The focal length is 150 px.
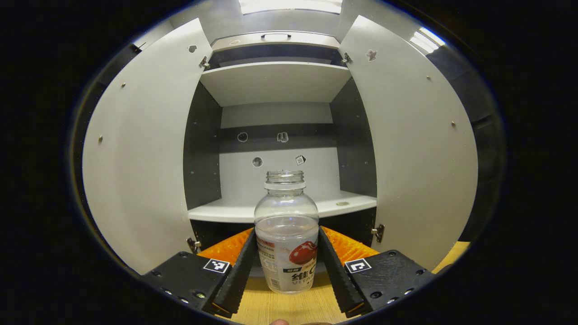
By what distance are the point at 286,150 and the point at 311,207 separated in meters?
0.439

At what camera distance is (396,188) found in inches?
9.24

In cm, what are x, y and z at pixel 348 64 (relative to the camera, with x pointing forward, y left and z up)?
(32.0, -19.0, 35.9)

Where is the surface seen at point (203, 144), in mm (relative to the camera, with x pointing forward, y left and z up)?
(387, 259, 71)

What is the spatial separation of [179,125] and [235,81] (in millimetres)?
255

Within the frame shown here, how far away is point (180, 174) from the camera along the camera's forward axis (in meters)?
0.245

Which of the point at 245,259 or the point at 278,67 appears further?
the point at 278,67

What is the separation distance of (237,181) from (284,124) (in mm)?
314

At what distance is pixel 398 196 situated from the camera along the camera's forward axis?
0.227 metres

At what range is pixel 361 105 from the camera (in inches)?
13.26

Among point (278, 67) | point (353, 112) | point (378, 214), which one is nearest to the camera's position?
point (378, 214)

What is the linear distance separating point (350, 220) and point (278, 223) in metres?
0.432

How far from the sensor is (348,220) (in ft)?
1.492

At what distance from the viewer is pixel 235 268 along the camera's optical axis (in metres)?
0.065

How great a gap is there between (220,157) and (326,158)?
42.3 cm

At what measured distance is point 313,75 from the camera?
369 mm

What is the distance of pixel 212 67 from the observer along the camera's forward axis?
0.337 m

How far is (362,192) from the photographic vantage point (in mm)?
388

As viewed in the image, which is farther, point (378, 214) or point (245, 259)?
point (378, 214)

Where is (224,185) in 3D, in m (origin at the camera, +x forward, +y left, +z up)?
(0.520, 0.250, -0.092)

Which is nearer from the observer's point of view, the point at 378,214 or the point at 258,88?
the point at 378,214

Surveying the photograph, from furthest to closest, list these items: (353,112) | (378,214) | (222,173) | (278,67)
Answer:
1. (222,173)
2. (353,112)
3. (278,67)
4. (378,214)

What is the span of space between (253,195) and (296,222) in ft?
1.479
